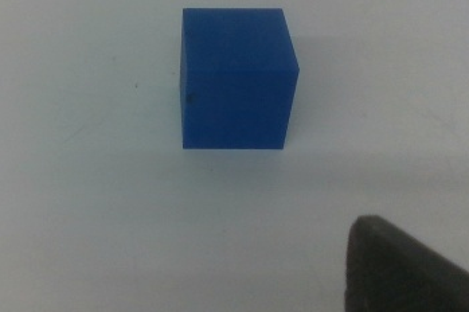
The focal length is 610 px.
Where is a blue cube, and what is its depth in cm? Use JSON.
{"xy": [239, 65], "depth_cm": 25.7}
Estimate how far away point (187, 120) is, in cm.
27.7
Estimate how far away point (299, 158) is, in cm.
28.7
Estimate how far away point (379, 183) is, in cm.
27.3
